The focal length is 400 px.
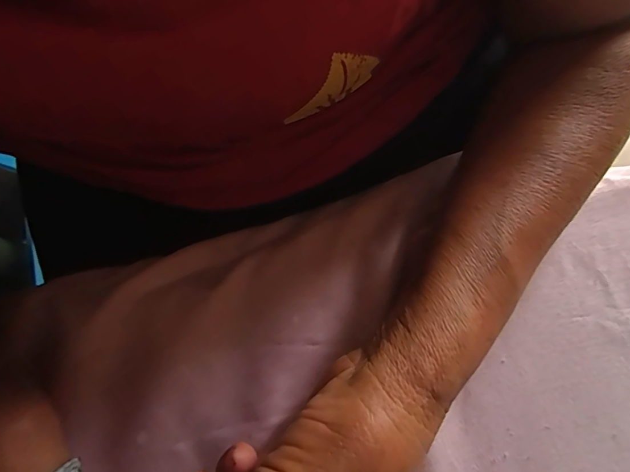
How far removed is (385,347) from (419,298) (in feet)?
0.081

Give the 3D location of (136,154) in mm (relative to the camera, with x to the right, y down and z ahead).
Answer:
(-89, -41, 214)

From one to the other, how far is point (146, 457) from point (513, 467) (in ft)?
0.584

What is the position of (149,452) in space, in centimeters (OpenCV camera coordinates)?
(-7.8, 10.4, 20.1)

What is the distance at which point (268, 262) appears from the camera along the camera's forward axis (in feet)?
0.724

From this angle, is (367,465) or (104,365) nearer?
(367,465)

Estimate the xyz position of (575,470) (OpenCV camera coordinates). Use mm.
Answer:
(129, 117, 186)

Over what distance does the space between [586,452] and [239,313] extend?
0.189m

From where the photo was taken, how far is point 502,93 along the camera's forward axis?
218 mm

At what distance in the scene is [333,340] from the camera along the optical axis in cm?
20.8

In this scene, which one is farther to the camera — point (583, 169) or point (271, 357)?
point (271, 357)

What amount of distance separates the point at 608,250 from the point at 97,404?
0.278 meters

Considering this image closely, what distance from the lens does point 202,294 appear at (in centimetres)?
21.7

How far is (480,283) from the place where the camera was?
0.157 meters

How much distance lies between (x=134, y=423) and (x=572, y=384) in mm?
220

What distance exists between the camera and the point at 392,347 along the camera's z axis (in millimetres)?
155

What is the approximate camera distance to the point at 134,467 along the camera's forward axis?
0.199 m

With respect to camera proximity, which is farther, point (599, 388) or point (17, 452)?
point (599, 388)

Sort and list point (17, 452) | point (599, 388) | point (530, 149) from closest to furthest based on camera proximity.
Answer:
point (17, 452) → point (530, 149) → point (599, 388)

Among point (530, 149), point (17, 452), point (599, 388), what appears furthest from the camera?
point (599, 388)

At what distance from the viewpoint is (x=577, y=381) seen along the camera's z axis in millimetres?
194

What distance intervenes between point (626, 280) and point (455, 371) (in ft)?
0.450

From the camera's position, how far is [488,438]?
0.192 metres
